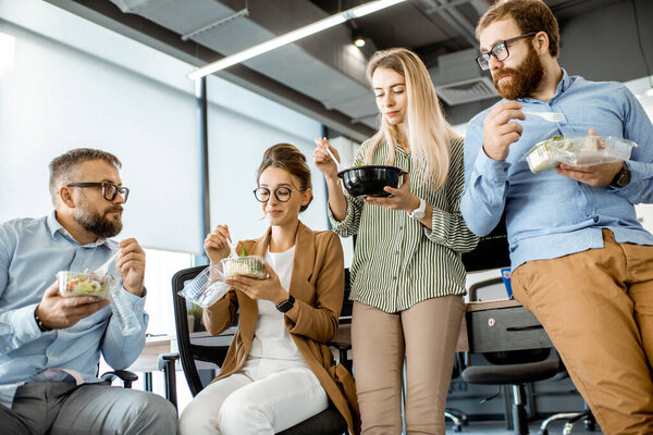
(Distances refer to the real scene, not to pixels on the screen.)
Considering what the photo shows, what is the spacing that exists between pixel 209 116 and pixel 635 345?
5230 mm

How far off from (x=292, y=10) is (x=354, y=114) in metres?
1.82

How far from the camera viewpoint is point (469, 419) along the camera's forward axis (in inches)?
202

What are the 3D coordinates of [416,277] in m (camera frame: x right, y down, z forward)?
(0.28, 0.19, 1.72)

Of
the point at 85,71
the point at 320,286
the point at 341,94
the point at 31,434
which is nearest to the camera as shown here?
the point at 31,434

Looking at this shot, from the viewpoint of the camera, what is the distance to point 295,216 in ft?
6.66

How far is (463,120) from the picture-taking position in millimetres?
6945

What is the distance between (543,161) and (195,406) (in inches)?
44.8

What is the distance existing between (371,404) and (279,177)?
830mm

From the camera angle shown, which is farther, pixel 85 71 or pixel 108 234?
pixel 85 71

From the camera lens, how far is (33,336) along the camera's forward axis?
1529 mm

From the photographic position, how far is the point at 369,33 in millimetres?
6301

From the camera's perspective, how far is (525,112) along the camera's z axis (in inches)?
61.5

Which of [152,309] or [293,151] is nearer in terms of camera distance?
[293,151]

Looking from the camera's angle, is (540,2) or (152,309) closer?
(540,2)

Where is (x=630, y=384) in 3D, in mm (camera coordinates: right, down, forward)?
(676, 371, 1238)

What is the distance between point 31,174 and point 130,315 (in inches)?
116

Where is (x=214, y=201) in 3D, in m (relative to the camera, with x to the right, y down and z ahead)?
(-1.15, -0.16, 5.76)

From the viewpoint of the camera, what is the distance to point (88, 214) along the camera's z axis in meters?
1.88

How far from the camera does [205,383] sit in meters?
2.38

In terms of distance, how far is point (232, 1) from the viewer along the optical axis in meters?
4.51

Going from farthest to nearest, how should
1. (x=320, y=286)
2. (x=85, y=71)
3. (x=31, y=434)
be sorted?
(x=85, y=71)
(x=320, y=286)
(x=31, y=434)

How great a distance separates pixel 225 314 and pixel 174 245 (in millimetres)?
3527
